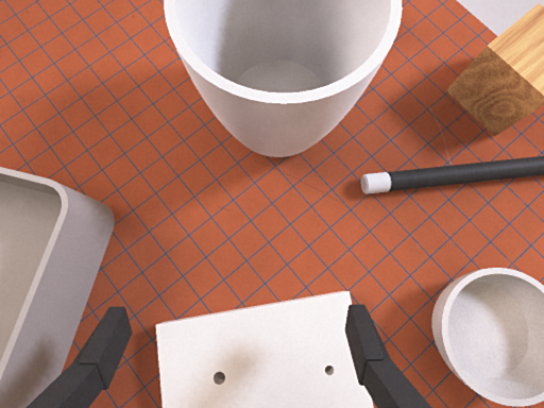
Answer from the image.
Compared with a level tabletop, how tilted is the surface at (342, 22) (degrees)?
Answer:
about 82 deg
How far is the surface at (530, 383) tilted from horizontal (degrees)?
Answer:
about 79 deg
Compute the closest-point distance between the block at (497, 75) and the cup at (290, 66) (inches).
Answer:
about 2.4 inches
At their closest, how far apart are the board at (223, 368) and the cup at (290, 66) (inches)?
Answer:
about 2.8 inches
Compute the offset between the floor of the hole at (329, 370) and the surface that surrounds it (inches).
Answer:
about 0.3 inches
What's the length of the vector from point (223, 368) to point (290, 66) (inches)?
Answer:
about 6.5 inches
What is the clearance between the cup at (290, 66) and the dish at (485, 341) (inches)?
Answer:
about 3.6 inches
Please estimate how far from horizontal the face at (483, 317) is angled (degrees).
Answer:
about 0 deg
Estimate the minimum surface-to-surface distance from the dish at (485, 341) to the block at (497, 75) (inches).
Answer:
about 3.1 inches
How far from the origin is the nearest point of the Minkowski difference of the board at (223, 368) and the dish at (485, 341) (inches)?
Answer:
about 1.4 inches
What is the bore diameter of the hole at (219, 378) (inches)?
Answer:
about 0.2 inches
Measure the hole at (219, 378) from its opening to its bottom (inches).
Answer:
about 0.3 inches
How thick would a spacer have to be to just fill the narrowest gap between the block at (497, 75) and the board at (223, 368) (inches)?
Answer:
about 4.9 inches
